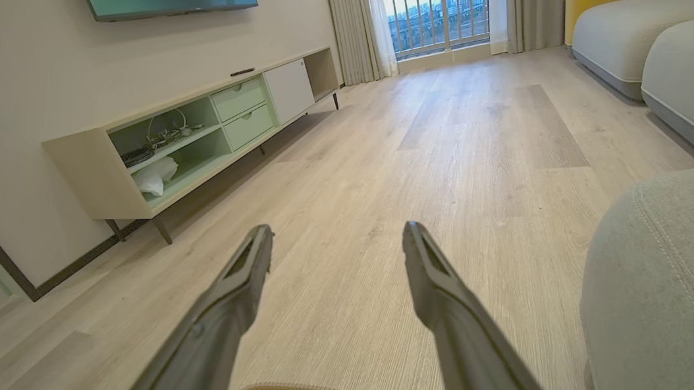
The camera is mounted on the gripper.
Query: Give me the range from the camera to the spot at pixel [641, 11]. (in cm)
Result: 137.9
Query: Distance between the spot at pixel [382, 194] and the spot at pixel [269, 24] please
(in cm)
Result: 184.5
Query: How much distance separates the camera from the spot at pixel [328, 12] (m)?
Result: 3.295
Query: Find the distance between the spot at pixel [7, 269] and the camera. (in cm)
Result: 104.2
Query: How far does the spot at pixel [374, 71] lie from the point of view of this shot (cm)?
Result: 347.6
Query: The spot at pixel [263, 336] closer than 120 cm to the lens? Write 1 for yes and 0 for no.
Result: 1
